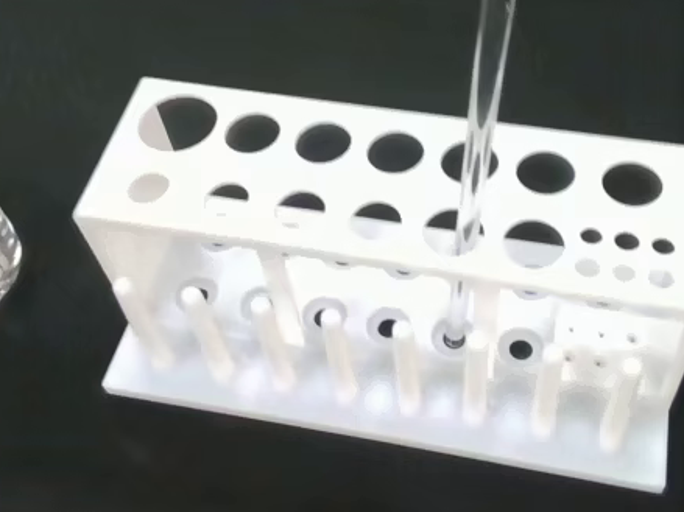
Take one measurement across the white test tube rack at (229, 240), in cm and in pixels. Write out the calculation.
Actual size ~ 13.2 cm
Edge pixels: (369, 438), (411, 112)
Size in pixels = sqrt((411 - 369)**2 + (438 - 112)**2) = 329 px
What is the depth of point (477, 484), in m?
0.372
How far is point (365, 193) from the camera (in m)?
0.349
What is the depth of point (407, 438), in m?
0.380
